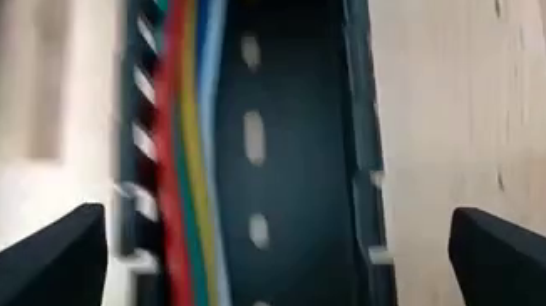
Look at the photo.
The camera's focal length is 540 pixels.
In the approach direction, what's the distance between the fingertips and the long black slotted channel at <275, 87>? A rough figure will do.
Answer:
4 cm.
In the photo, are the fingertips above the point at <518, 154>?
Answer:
No.
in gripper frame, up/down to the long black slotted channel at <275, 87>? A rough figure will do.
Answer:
Up: 2 cm.
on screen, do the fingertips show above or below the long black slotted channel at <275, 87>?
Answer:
Below.
